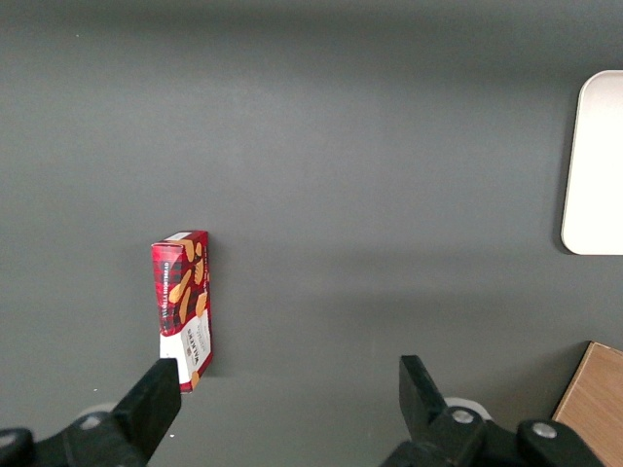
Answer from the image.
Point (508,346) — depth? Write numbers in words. Fifty-seven centimetres
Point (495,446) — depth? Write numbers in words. Nine centimetres
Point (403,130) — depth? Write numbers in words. Fifty-two centimetres
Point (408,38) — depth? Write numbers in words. Fifty centimetres
